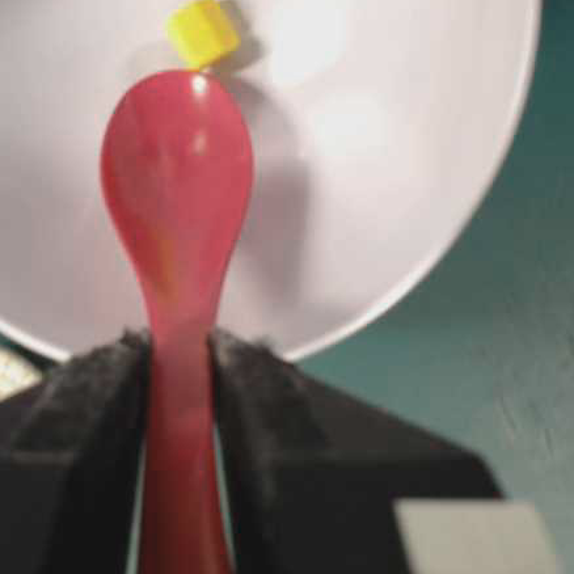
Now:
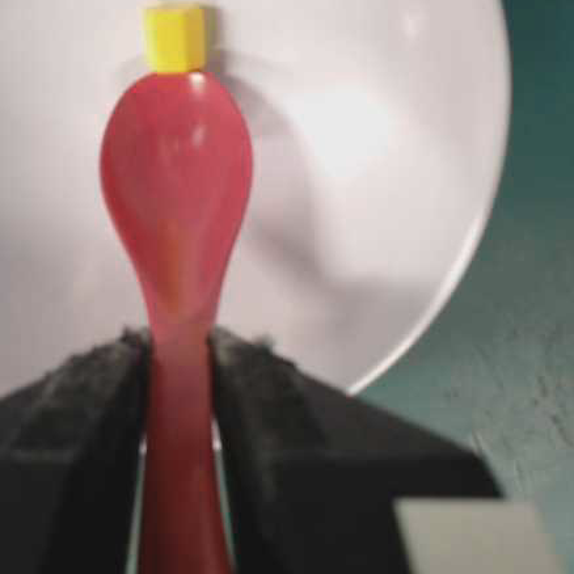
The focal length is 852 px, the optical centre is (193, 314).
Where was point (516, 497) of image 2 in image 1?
[543, 466]
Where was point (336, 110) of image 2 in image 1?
[363, 43]
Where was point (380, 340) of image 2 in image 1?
[396, 267]
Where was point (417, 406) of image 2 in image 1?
[440, 364]
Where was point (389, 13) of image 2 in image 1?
out of view
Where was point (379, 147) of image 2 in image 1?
[405, 77]
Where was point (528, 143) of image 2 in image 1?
[564, 87]
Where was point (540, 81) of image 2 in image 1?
out of view
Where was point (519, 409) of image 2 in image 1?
[548, 371]
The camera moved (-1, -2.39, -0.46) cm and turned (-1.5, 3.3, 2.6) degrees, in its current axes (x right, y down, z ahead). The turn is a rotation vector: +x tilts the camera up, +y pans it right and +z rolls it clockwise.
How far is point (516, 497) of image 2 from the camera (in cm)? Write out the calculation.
Match in image 1: (543, 466)
Lens distortion: small
Without the rotation = (543, 466) rotated by (1.5, -3.3, -2.6) degrees = (491, 426)
Parallax in y = 426 - 497 = -71 px
Pixels from centre = 426 - 314 = 112 px
Depth = (focal length · move down - pixels from centre · move ahead) / parallax = (852 · (-2.39) - 112 · (-0.46)) / (-71) = (-2036.28 - (-51.52)) / (-71) = -1984.76 / (-71) = 28.0 cm
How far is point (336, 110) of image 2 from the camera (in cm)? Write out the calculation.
Match in image 1: (363, 43)
Lens distortion: small
Without the rotation = (363, 43) rotated by (1.5, -3.3, -2.6) degrees = (301, 15)
Parallax in y = 15 - 110 = -95 px
Pixels from centre = 15 - 314 = -299 px
Depth = (focal length · move down - pixels from centre · move ahead) / parallax = (852 · (-2.39) - (-299) · (-0.46)) / (-95) = (-2036.28 - 137.54) / (-95) = -2173.82 / (-95) = 22.9 cm
